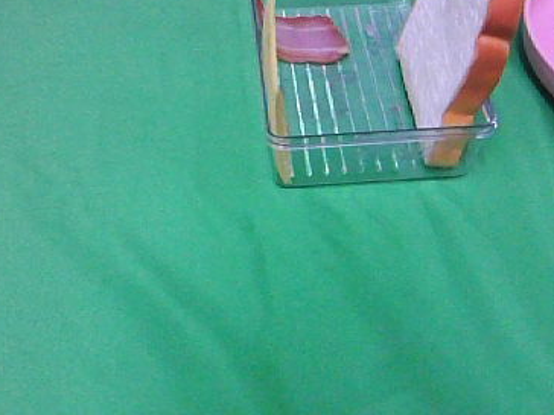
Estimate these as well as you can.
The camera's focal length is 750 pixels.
Query: What move do the gripper fingers need, in their own frame, to reach the bread slice at (463, 22)? Use a full sentence.
Result: Relative to the gripper's fingertips, the bread slice at (463, 22) is positioned 11.2 centimeters to the right, 1.0 centimeters up and 32.0 centimeters forward.
